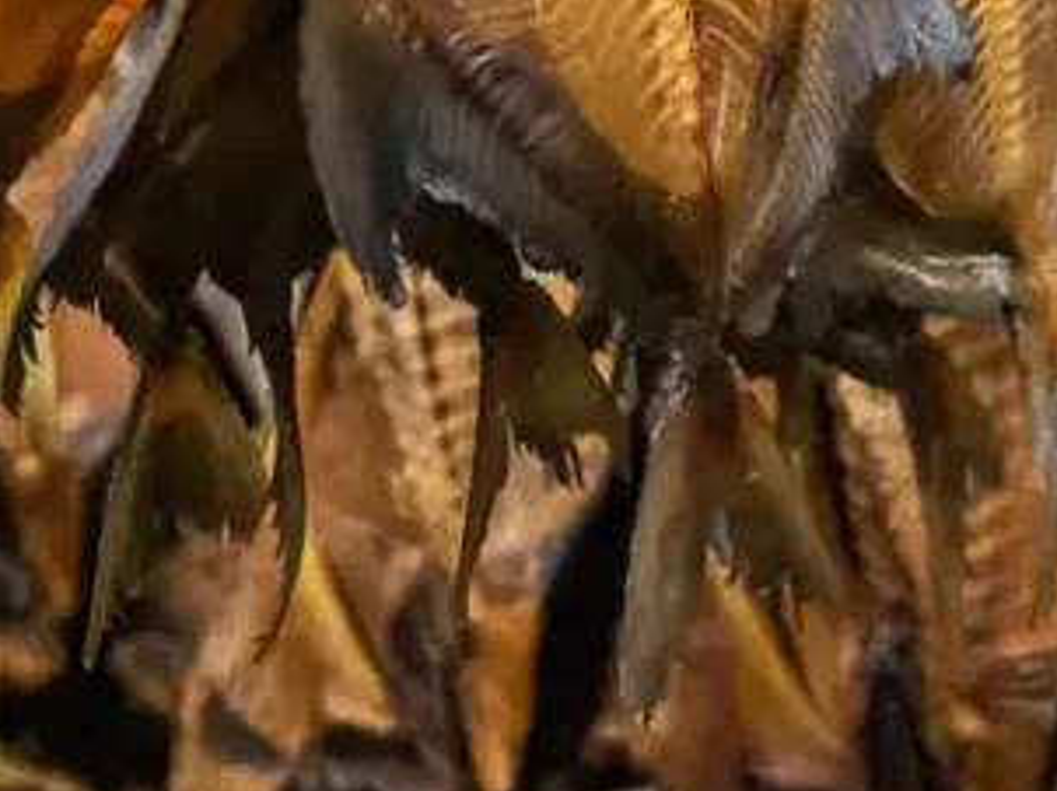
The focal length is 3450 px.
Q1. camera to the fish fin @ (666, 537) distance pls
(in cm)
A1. 79.0 centimetres.

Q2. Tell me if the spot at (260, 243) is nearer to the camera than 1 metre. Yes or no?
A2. Yes.

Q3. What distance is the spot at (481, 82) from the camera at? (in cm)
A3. 73.9 centimetres.

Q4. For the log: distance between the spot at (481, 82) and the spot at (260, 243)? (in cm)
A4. 11.4 centimetres.

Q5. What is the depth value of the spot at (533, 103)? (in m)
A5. 0.735 metres.

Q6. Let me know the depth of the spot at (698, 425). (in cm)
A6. 79.2 centimetres.

